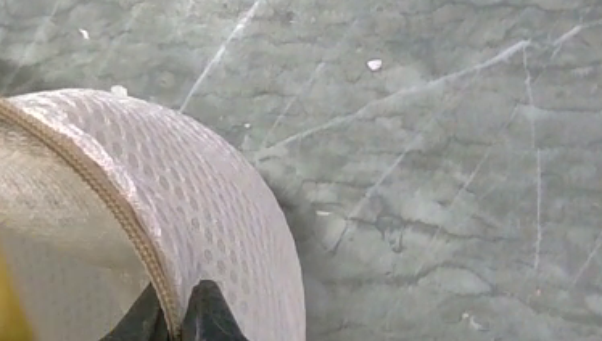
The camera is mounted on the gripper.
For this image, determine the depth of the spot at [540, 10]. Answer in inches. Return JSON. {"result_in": 8.9}
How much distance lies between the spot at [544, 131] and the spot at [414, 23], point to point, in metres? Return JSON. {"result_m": 0.053}
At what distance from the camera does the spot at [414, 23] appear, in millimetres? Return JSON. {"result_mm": 237}
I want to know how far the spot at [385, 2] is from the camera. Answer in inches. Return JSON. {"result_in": 9.4}
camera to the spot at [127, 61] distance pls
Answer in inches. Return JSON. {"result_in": 10.5}
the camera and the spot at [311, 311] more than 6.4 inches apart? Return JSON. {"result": true}
